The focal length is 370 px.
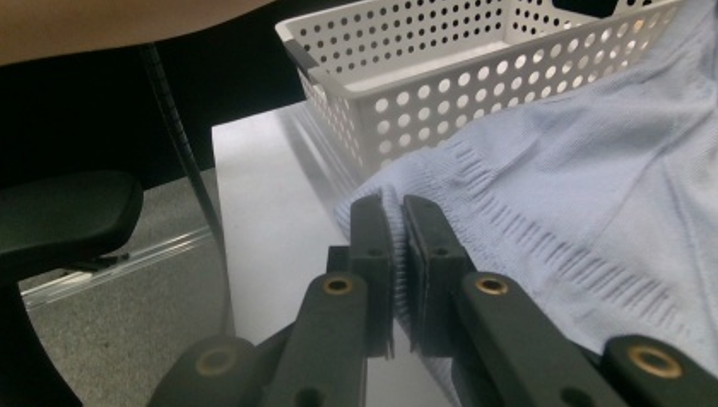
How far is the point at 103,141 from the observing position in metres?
1.362

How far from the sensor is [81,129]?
4.297ft

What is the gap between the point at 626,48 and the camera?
0.282 meters

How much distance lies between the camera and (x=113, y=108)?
1307 mm

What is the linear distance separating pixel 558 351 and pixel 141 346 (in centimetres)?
130.7

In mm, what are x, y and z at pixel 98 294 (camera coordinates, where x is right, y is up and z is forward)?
(-908, -319, 1285)

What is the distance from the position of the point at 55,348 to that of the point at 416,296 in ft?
4.913

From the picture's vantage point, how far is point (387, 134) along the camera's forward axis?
0.249 m

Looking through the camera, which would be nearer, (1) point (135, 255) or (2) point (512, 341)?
(2) point (512, 341)

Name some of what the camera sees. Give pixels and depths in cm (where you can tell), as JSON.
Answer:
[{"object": "black chair seat", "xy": [65, 211], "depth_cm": 25.8}, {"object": "ribbed hem", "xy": [474, 192]}]

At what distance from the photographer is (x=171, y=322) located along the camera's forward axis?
1.145 metres

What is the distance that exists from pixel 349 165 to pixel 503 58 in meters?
0.139

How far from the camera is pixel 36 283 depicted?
4.544 feet

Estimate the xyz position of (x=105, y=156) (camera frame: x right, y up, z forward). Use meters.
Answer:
(-0.961, 0.178, 1.396)

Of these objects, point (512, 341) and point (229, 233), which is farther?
point (229, 233)

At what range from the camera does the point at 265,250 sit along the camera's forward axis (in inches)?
9.96

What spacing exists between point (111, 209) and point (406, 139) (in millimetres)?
209

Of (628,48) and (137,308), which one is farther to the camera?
(137,308)
